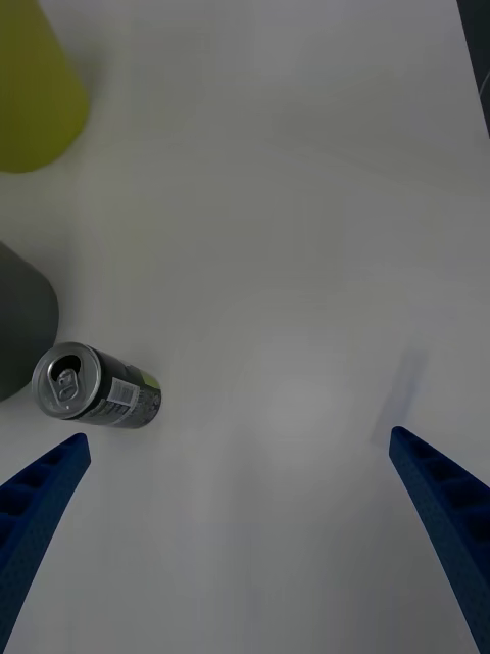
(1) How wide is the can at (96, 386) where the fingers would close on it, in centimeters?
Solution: 5 centimeters
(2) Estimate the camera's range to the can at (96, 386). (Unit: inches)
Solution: 10 inches
